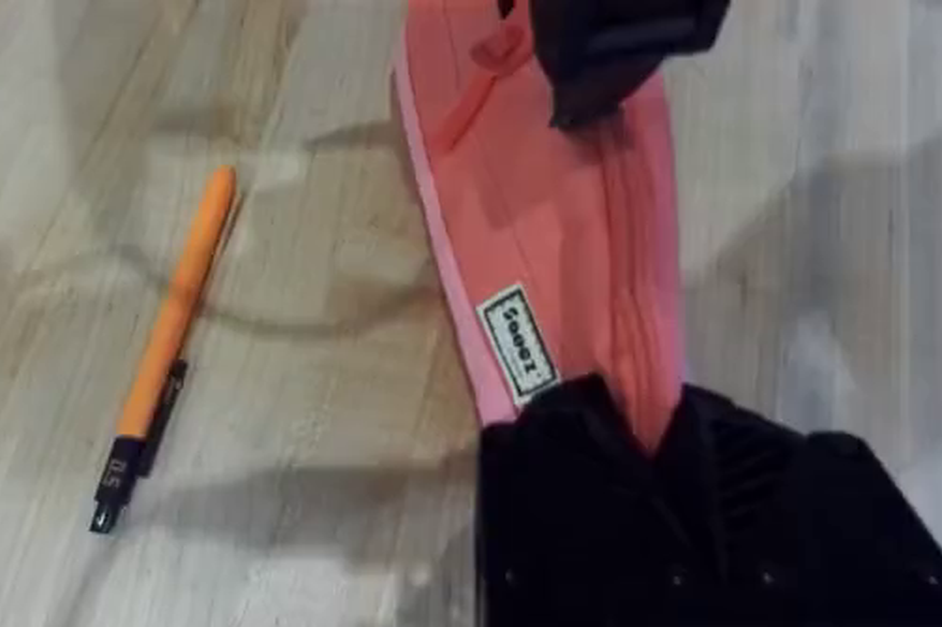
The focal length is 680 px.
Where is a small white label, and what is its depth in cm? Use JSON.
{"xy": [508, 317], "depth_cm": 22.7}
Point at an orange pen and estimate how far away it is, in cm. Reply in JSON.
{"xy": [161, 365], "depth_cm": 24.7}
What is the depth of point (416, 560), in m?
0.24
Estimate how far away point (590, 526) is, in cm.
11.8
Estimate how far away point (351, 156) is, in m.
0.29
